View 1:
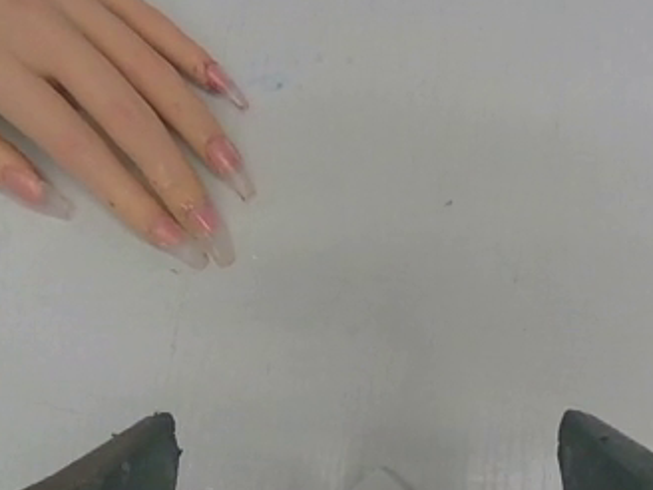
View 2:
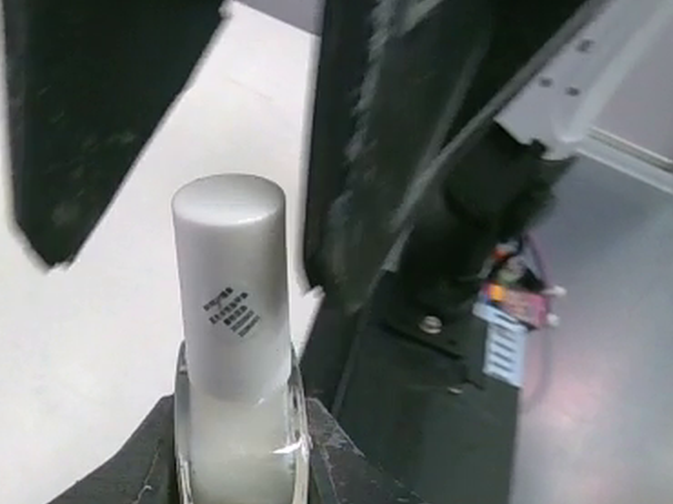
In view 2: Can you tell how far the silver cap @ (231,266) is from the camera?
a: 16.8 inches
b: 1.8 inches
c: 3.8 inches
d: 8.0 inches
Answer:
c
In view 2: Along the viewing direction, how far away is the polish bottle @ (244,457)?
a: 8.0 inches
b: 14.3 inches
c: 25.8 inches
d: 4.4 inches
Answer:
d
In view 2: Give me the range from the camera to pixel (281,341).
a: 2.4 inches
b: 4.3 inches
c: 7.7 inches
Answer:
b
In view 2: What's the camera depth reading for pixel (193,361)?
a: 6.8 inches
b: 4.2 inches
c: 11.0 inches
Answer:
b
